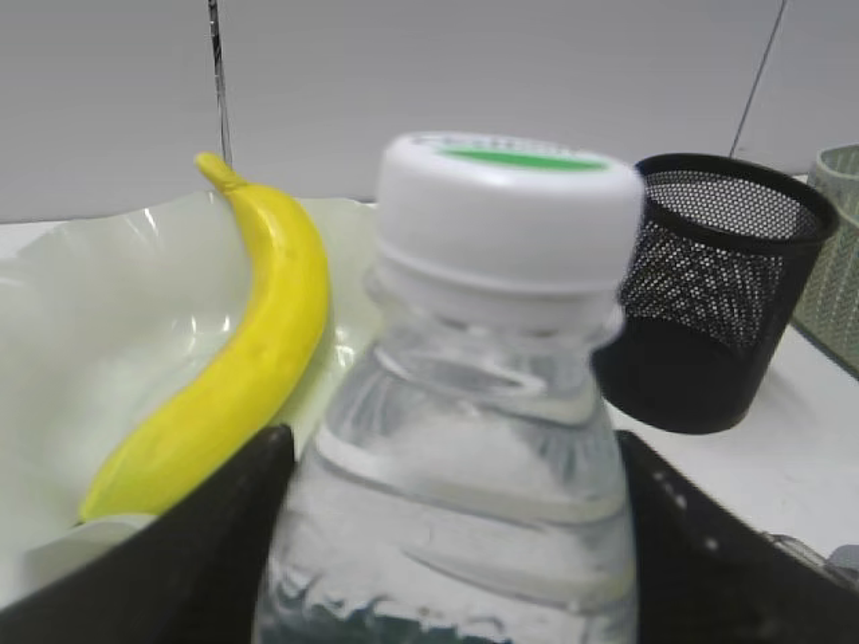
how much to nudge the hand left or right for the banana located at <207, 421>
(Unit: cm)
8.2 left
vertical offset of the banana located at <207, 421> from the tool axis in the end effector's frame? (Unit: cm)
5.0 down
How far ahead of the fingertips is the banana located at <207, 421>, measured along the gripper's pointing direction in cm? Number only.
10.4
